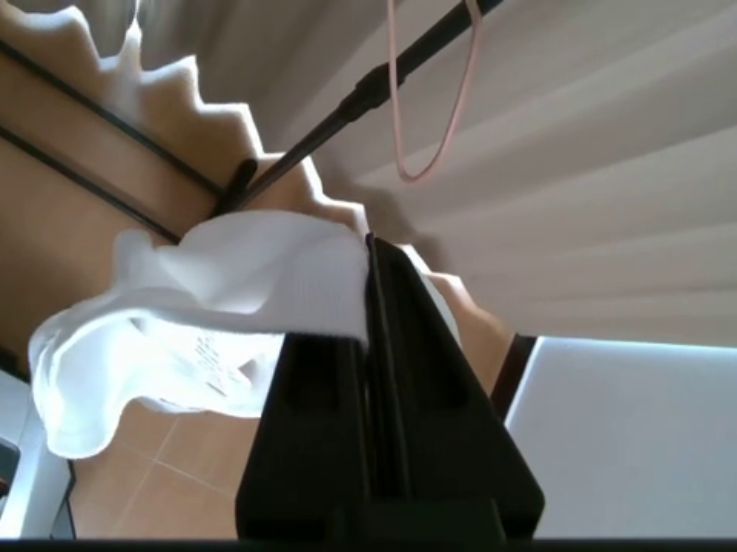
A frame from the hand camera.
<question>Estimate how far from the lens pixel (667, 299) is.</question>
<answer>42.1 inches</answer>
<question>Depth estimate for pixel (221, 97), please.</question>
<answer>45.7 inches</answer>
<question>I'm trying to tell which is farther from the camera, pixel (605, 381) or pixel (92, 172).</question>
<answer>pixel (605, 381)</answer>
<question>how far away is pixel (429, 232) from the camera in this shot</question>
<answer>50.5 inches</answer>
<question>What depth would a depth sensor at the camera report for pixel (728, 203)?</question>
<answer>29.8 inches</answer>
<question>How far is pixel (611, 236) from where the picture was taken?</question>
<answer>37.6 inches</answer>
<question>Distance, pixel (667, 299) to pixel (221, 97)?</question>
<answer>42.3 inches</answer>
